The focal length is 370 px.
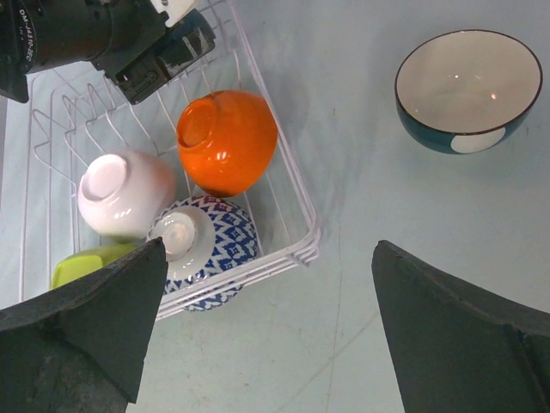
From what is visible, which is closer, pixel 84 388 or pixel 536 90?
pixel 84 388

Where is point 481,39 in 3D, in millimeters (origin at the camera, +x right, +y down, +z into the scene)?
(187, -152, 335)

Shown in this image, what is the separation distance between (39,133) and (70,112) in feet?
0.200

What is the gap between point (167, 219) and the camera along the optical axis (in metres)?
0.336

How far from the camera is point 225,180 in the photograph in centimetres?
36.0

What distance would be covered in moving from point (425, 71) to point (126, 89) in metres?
0.283

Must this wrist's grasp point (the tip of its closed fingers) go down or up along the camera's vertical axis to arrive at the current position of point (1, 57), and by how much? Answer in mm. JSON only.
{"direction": "up", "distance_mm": 102}

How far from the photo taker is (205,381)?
34.9cm

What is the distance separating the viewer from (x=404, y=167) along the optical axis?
14.60 inches

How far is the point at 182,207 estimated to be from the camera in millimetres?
348

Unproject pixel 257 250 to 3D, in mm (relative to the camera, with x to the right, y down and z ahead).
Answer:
(-18, 45, 380)

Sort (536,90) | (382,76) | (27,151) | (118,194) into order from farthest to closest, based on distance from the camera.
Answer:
(27,151) > (382,76) > (118,194) > (536,90)

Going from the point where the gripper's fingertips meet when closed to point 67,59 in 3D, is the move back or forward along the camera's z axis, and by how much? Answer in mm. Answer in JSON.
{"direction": "forward", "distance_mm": 87}

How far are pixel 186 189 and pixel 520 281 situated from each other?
346mm

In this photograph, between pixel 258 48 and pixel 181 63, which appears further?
pixel 258 48

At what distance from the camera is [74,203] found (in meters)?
0.497

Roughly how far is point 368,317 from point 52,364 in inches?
11.52

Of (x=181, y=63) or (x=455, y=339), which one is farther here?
(x=181, y=63)

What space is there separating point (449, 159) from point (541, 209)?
0.088 m

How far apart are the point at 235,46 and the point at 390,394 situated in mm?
458

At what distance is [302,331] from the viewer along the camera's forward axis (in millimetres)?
340

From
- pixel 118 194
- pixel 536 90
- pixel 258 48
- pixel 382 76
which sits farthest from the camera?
pixel 258 48

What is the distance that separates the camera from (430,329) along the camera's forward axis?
0.096 metres

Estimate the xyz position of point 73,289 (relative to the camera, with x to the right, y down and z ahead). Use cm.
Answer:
(-5.2, 2.1, 9.4)

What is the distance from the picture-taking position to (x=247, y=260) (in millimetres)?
345

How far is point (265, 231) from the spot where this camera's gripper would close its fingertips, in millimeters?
242

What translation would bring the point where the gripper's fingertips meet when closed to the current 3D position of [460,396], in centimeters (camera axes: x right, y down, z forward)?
(4.4, 2.5, -6.8)
